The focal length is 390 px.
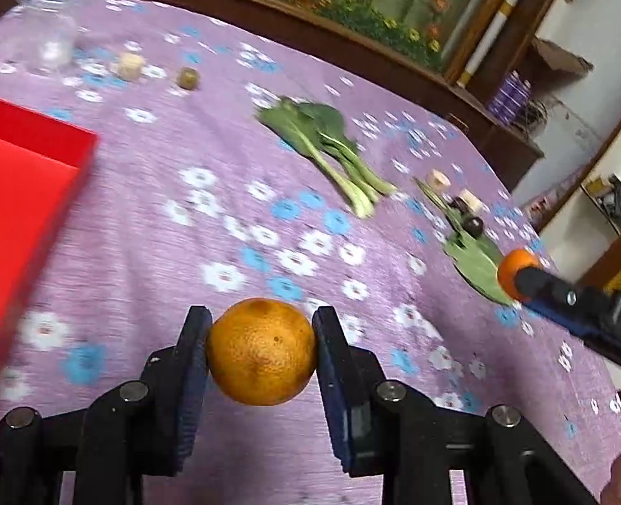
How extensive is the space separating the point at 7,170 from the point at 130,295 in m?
0.125

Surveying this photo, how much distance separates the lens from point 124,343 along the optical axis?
0.573 feet

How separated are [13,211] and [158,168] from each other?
0.119 metres

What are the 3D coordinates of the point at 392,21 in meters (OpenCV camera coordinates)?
(0.346, -0.879, 1.281)

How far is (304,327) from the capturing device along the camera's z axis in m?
0.111

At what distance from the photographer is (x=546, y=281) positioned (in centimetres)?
19.2

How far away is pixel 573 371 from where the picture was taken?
0.368 m

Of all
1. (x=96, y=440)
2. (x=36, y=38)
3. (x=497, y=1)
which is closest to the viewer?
(x=96, y=440)

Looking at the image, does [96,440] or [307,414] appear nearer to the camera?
[96,440]

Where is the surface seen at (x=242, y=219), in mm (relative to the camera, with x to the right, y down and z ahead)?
(-50, -24, 279)

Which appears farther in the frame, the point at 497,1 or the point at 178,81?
the point at 497,1

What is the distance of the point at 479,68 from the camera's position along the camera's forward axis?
1528mm

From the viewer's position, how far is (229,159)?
322mm

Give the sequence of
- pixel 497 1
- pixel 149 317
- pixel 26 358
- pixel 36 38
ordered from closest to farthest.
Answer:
pixel 26 358 → pixel 149 317 → pixel 36 38 → pixel 497 1

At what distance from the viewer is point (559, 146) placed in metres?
1.502

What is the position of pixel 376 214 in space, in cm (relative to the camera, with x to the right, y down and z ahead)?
(6.4, -3.6, 37.0)

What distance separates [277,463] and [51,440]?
133mm

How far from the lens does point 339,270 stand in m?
0.289

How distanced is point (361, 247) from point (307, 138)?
0.474ft

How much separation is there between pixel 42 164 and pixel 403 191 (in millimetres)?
369

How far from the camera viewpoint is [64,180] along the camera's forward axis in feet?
0.707

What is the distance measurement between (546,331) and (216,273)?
0.386 meters

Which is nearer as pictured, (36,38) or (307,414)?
(307,414)
